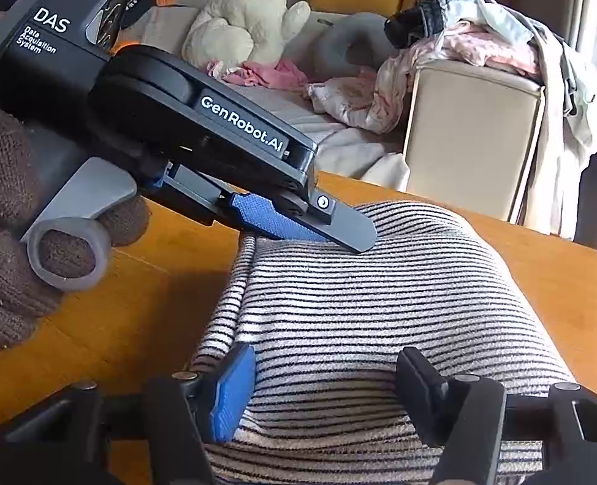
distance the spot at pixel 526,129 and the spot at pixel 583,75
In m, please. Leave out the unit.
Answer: 0.291
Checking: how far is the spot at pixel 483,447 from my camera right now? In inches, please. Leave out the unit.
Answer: 2.5
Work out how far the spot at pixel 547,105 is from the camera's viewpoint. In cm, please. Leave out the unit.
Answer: 73.5
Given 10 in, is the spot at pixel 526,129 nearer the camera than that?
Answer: nope
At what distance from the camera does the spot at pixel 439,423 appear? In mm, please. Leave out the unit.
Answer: 98
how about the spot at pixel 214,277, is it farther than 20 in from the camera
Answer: nope
